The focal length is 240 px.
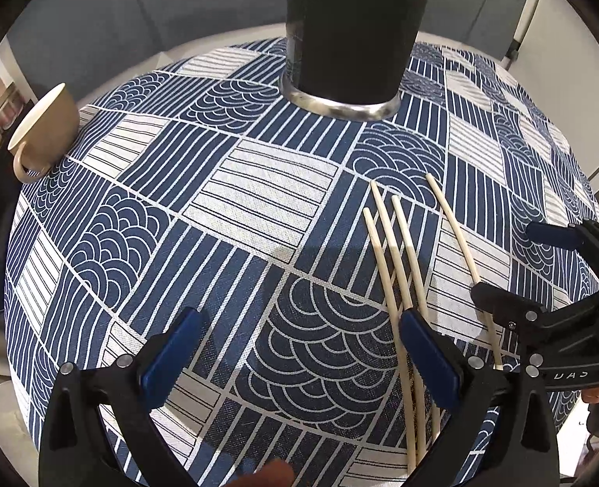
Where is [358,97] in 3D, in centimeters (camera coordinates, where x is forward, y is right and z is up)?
(16.4, 4.8, 11.7)

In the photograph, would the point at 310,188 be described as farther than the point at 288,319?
Yes

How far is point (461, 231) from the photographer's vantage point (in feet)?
0.46

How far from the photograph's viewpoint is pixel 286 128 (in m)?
0.17

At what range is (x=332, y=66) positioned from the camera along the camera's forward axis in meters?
0.14

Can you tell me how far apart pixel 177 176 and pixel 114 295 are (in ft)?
0.29

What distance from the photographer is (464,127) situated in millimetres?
190

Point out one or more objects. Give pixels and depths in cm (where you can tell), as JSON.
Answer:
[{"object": "single chopstick", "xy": [462, 243], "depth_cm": 13.4}, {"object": "black utensil holder", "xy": [351, 47], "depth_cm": 12.4}, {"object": "tan mug", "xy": [45, 122]}]

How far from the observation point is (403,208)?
0.471 feet

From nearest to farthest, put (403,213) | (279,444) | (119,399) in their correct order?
(119,399) < (279,444) < (403,213)

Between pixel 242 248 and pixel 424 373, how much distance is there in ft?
0.36

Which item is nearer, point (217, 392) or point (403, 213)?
point (217, 392)

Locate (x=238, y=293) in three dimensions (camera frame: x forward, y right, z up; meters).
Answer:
(0.119, -0.031, -0.025)

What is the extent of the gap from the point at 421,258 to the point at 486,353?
81mm

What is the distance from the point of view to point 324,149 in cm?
15.8

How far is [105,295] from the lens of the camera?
0.11 metres

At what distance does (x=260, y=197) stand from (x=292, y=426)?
0.13m

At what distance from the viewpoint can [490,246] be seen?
137 millimetres
